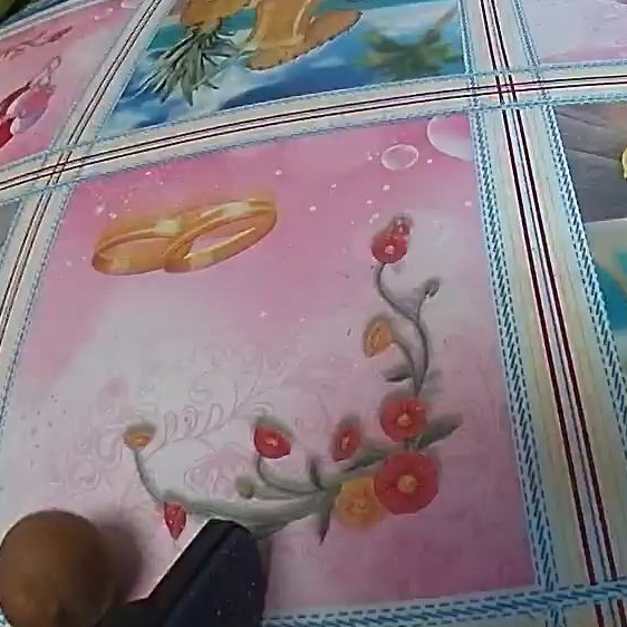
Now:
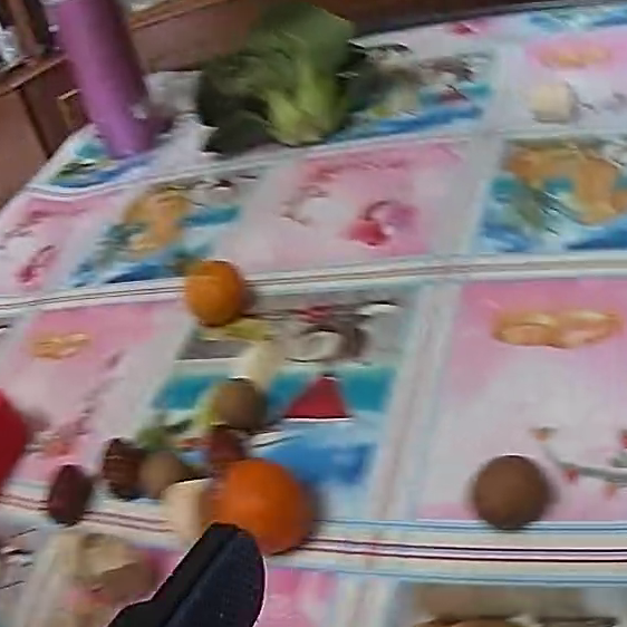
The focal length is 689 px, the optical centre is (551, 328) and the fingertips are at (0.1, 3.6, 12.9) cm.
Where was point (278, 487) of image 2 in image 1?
out of view
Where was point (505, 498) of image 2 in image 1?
[31, 590]
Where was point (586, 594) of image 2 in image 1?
out of view
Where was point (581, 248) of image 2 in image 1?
[245, 102]
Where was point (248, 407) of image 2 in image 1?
out of view
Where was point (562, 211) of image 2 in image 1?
[232, 56]
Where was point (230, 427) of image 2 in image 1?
out of view
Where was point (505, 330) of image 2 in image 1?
[110, 251]
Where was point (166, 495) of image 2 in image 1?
out of view
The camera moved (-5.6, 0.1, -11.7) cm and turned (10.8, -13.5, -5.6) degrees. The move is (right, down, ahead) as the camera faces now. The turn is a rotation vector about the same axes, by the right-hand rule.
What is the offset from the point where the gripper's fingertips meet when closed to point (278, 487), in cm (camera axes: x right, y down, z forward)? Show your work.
Same point in image 1: out of view, so can't triangulate
Estimated depth ≈ 21.3 cm
Right of the camera ≈ -9.1 cm
Down from the camera ≈ 5.3 cm
From the fingertips = (right, down, depth) - fingertips = (-9.1, 5.3, 21.3) - (0.1, 3.6, 12.9) = (-9.2, 1.7, 8.4) cm
Would the fingertips close on that exact spot? no
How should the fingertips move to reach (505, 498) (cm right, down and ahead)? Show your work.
Same point in image 1: (31, 590)
Lens distortion: too large to triangulate
Estimated depth ≈ 21.4 cm
Right of the camera = (x - centre x) * depth / focal length = (505 - 551) * 21.4 / 689 = -1.4 cm
Down from the camera = (y - centre y) * depth / focal length = (498 - 328) * 21.4 / 689 = 5.3 cm
From the fingertips = (right, down, depth) - fingertips = (-1.4, 5.3, 21.4) - (0.1, 3.6, 12.9) = (-1.5, 1.7, 8.5) cm
Would the fingertips close on that exact spot? no
